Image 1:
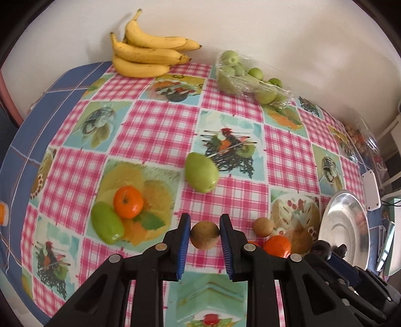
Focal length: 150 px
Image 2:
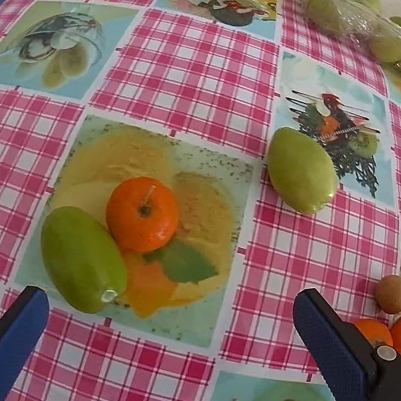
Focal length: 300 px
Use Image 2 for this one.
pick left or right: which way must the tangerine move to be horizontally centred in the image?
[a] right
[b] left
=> b
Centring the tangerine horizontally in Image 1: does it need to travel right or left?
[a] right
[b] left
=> a
